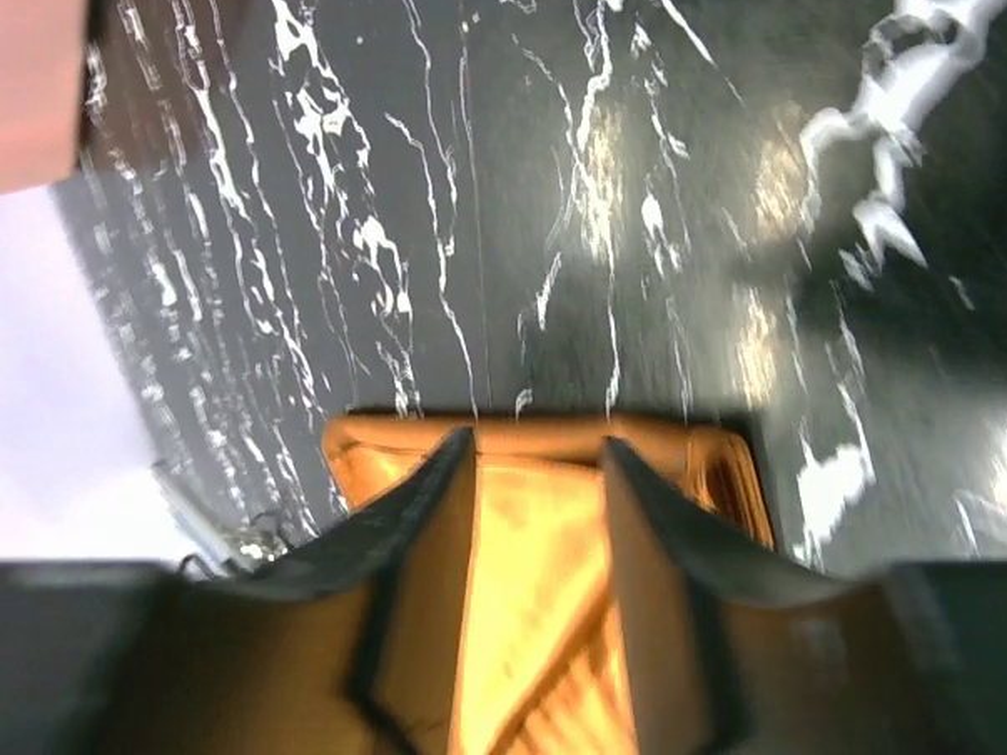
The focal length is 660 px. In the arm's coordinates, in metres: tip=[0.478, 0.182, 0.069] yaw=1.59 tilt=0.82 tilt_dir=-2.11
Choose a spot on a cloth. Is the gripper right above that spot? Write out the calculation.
Cloth: at (540, 672)
Where the gripper would land: (671, 358)
Error right in the picture ≈ -0.051 m
Error up in the picture ≈ -0.177 m
Picture right, in the arm's axes = (cos(yaw), sin(yaw)) = (cos(1.59), sin(1.59)) = (-0.019, 1.000)
Picture up, in the arm's axes = (-sin(yaw), cos(yaw)) = (-1.000, -0.019)
Move = error right × picture right + error up × picture up = -0.051 × (-0.019, 1.000) + (-0.177) × (-1.000, -0.019) = (0.178, -0.048) m
Goal = tip + move = (0.478, 0.182) + (0.178, -0.048) = (0.656, 0.134) m
Length of the move = √(0.178² + (-0.048)²) = 0.184 m
Lined up (within 0.02 m)? 0.184 ≥ 0.02, so no
